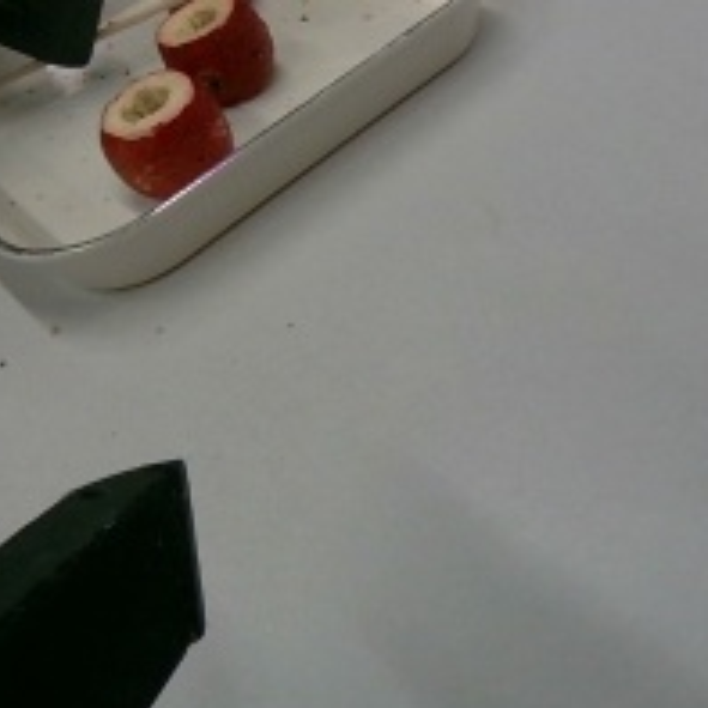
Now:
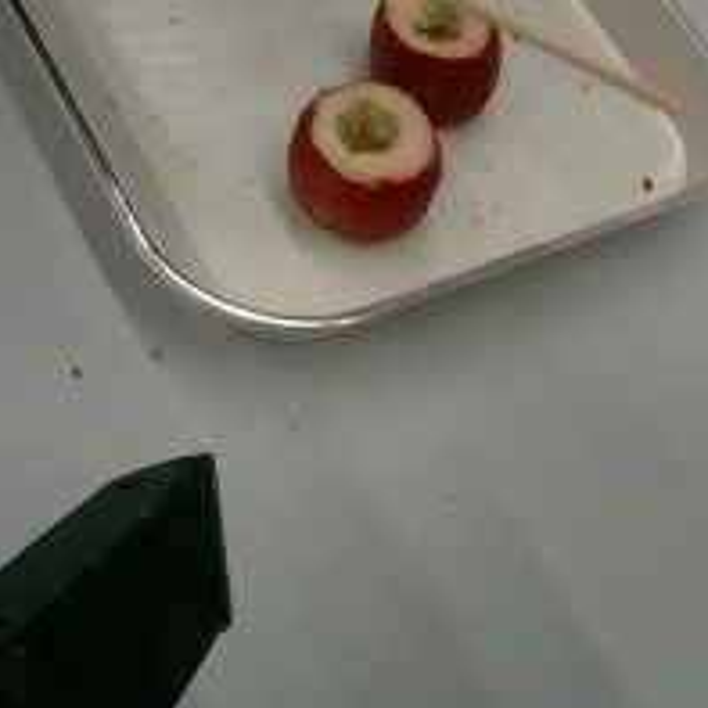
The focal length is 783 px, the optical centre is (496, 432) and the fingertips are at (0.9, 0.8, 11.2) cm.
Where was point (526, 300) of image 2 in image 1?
[342, 172]
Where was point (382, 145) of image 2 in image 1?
[156, 108]
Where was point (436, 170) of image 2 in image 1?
[202, 103]
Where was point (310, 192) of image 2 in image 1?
[124, 168]
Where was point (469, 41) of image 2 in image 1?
[219, 18]
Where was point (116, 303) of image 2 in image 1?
[27, 314]
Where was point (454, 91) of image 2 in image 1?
[224, 59]
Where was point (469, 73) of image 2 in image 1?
[226, 40]
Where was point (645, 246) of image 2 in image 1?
[444, 91]
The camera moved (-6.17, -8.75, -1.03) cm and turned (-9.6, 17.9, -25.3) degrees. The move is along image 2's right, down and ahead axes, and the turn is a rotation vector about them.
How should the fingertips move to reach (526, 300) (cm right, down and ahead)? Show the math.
Same point in image 1: (342, 172)
Lens distortion: small
Without the rotation = (342, 172) rotated by (9.6, -17.9, 25.3) degrees = (235, -124)
Shift in y = -124 - 300 = -424 px
Pixels from centre = -124 - 432 = -556 px
Depth = (focal length * move down - pixels from centre * move ahead) / shift = (783 * (-8.75) - (-556) * (-1.03)) / (-424) = (-6851.25 - 572.68) / (-424) = -7423.93 / (-424) = 17.5 cm
Right of the camera = (x - centre x) * depth / focal length = (526 - 496) * 17.5 / 783 = 0.7 cm
Down from the camera = (y - centre y) * depth / focal length = (300 - 432) * 17.5 / 783 = -3.0 cm
Offset = (right, down, depth) - fingertips = (0.7, -3.0, 17.5) - (0.9, 0.8, 11.2) = (-0.2, -3.8, 6.3) cm
If I closed now, would that point be between the fingertips? no
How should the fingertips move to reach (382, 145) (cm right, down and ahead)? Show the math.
Same point in image 1: (156, 108)
Lens distortion: small
Without the rotation = (156, 108) rotated by (9.6, -17.9, 25.3) degrees = (32, -360)
Shift in y = -360 - 145 = -505 px
Pixels from centre = -360 - 432 = -792 px
Depth = (focal length * move down - pixels from centre * move ahead) / shift = (783 * (-8.75) - (-792) * (-1.03)) / (-505) = (-6851.25 - 815.76) / (-505) = -7667.01 / (-505) = 15.2 cm
Right of the camera = (x - centre x) * depth / focal length = (382 - 496) * 15.2 / 783 = -2.2 cm
Down from the camera = (y - centre y) * depth / focal length = (145 - 432) * 15.2 / 783 = -5.6 cm
Offset = (right, down, depth) - fingertips = (-2.2, -5.6, 15.2) - (0.9, 0.8, 11.2) = (-3.1, -6.4, 4.0) cm
If I closed now, would that point be between the fingertips? no
